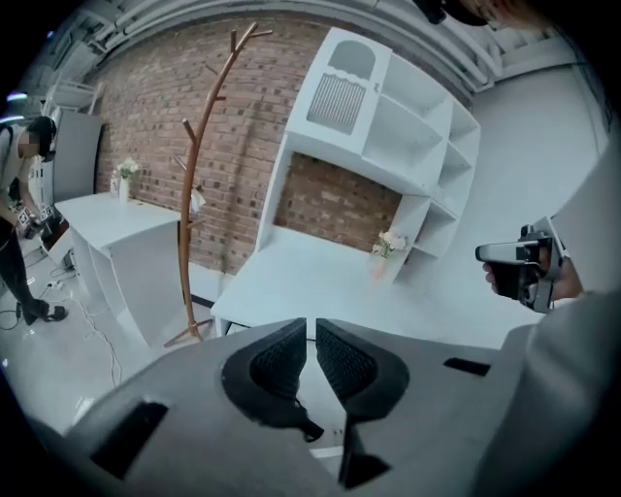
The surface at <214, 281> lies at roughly 98.5 cm from the camera.
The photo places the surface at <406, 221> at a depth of 71.3 cm.
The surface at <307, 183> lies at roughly 80.7 cm from the camera.
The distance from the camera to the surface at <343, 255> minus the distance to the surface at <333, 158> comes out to 26.0 cm.
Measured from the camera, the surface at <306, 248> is 85.9 cm away.
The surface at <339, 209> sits 87.4 cm from the camera.
